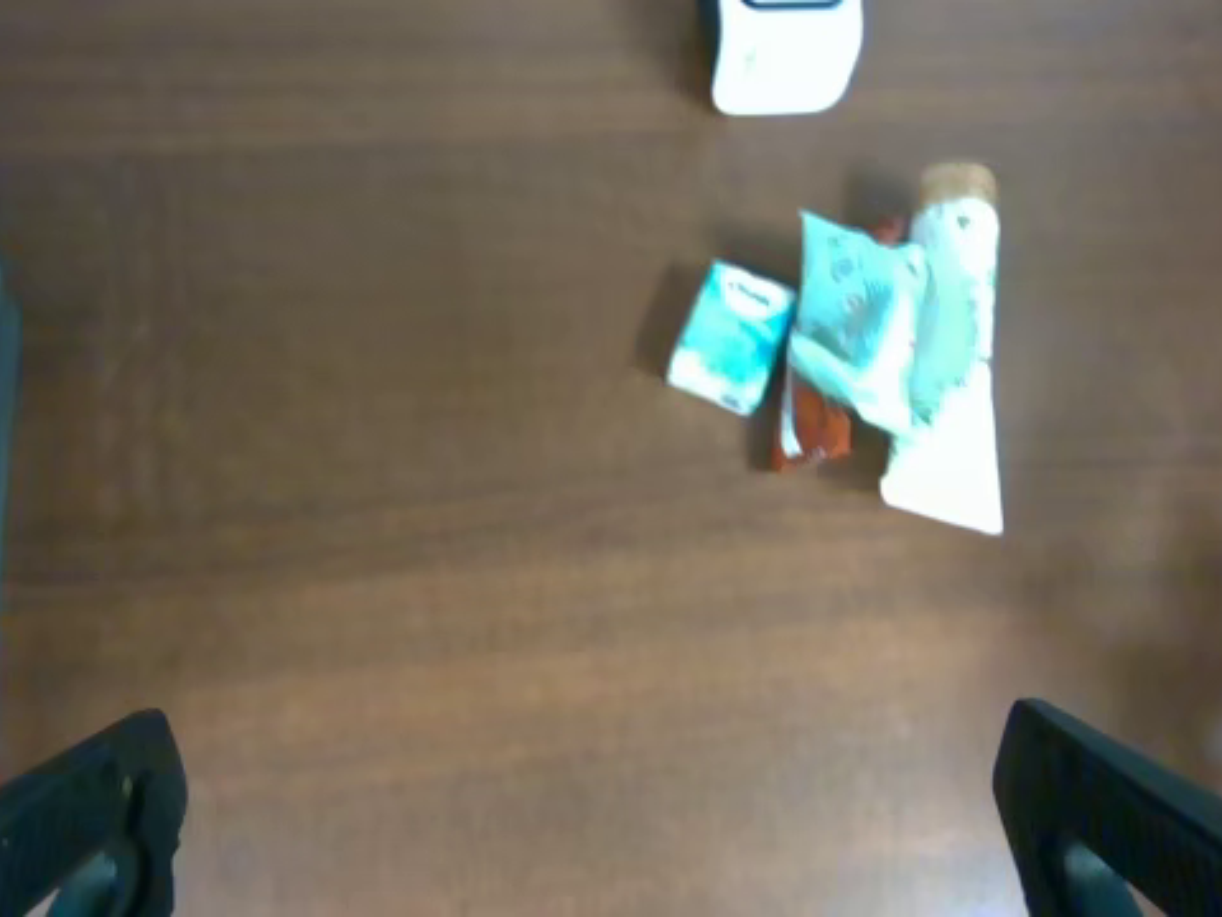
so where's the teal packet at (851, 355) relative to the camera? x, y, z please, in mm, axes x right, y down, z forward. 133, -54, 427
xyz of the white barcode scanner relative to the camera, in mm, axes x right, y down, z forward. 119, -256, 503
